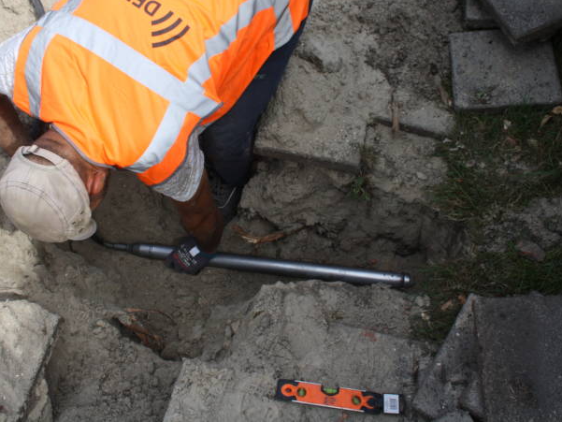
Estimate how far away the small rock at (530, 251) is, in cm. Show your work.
Endpoints: (517, 243), (545, 257)
Real size ≈ 15.2 cm
Size in pixels = sqrt((545 - 517)^2 + (257 - 243)^2) = 31 px
Focal length ≈ 530 px
Depth = focal length * real size / size in pixels = 530 * 15.2 / 31 = 259.9 cm
